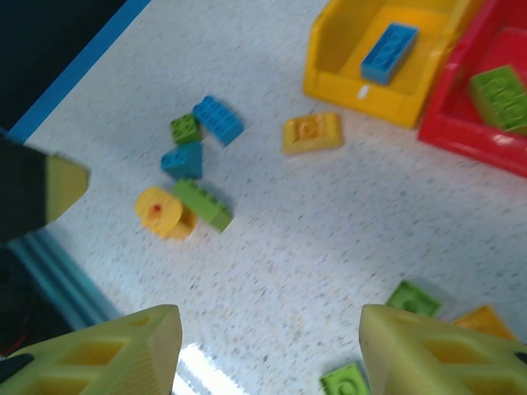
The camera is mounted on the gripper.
<question>How far is the cut-off green brick at (185, 131) in front of your fingers, counting only the direction they point? (Unit: cm) Use a full sentence.</question>
<answer>To be level with the cut-off green brick at (185, 131), the gripper must still advance 31.1 centimeters.</answer>
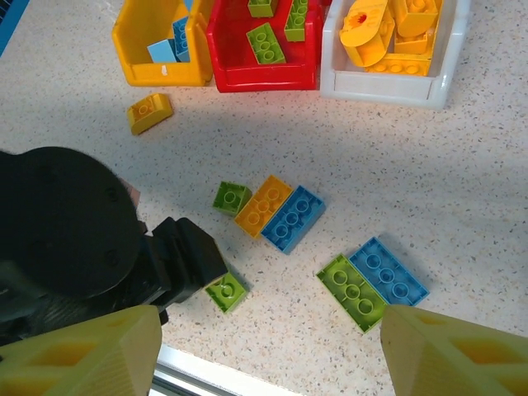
<question>How far is the small green brick at (228, 292) in front of your fingers, counting only the direction they point? (Unit: cm) Use a full sentence.</question>
<answer>To be level with the small green brick at (228, 292), the gripper must still advance 18.5 centimeters.</answer>
